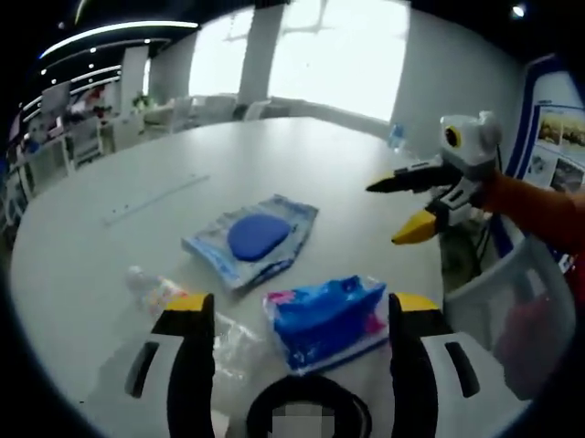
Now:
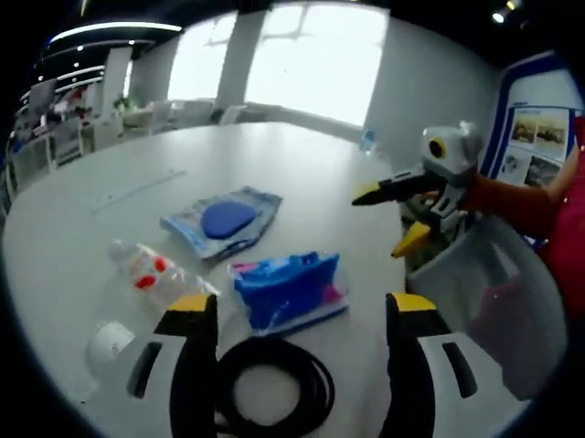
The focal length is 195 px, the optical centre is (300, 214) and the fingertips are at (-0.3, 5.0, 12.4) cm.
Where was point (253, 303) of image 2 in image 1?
[292, 344]
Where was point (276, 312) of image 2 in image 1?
[315, 348]
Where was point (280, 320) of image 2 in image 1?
[319, 357]
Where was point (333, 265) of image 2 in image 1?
[378, 295]
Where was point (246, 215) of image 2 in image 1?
[279, 231]
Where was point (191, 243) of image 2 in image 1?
[218, 270]
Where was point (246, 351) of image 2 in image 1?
[281, 389]
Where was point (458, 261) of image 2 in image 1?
[496, 287]
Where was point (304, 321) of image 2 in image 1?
[344, 356]
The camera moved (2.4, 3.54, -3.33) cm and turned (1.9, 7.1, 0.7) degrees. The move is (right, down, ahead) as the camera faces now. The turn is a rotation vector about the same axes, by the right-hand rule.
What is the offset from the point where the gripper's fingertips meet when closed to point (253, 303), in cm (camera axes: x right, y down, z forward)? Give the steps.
Same point in image 1: (292, 344)
Lens distortion: too large to triangulate
Estimated depth ≈ 18.0 cm
Right of the camera ≈ -4.8 cm
Down from the camera ≈ 9.1 cm
Offset = (right, down, depth) - fingertips = (-4.8, 9.1, 18.0) - (-0.3, 5.0, 12.4) = (-4.5, 4.1, 5.6) cm
Would the fingertips close on that exact spot? no
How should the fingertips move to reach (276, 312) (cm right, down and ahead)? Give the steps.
Same point in image 1: (315, 348)
Lens distortion: too large to triangulate
Estimated depth ≈ 18.8 cm
Right of the camera ≈ -2.5 cm
Down from the camera ≈ 10.5 cm
Offset = (right, down, depth) - fingertips = (-2.5, 10.5, 18.8) - (-0.3, 5.0, 12.4) = (-2.2, 5.5, 6.4) cm
Would the fingertips close on that exact spot? no
